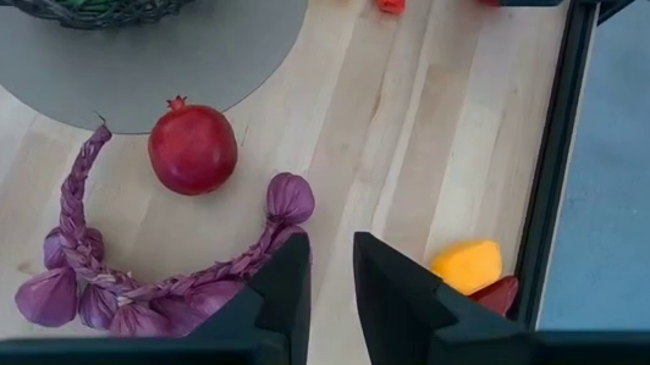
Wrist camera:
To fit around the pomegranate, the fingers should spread 8cm.
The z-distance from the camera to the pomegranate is 33cm.
